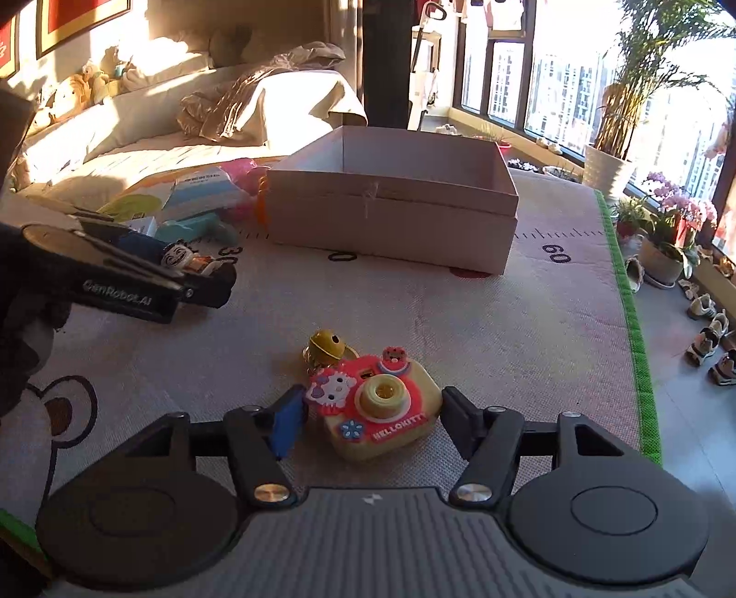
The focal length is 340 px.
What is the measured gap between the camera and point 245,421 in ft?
0.287

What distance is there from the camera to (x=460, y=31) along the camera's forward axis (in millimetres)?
2860

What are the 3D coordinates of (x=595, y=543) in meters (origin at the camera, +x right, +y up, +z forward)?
(0.036, -0.037, 0.037)

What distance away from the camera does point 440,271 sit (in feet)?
0.871

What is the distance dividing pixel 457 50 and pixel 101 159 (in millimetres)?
3767

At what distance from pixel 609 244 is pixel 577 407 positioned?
0.222 m

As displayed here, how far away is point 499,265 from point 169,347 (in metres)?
0.246

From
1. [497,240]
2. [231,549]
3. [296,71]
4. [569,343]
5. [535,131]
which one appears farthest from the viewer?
[535,131]

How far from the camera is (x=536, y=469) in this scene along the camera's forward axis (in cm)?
13.5

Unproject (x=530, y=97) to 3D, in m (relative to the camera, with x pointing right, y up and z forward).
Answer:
(1.388, 1.893, 2.373)

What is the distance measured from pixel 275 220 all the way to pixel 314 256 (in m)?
0.046

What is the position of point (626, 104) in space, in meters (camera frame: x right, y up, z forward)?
(1.328, 1.086, 1.182)

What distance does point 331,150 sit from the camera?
36.4cm

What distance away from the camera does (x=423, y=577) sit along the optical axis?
3.7 centimetres

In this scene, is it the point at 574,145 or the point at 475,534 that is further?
the point at 574,145

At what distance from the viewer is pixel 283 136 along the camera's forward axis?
884 mm

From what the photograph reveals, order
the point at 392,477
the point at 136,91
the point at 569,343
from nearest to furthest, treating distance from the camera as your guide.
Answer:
the point at 392,477 < the point at 569,343 < the point at 136,91

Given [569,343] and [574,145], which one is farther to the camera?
[574,145]

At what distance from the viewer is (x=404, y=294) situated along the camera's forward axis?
0.244 meters

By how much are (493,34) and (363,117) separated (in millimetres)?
2796

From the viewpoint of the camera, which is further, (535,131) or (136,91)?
(535,131)

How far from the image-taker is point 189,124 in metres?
1.004

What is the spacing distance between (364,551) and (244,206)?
33.3 cm
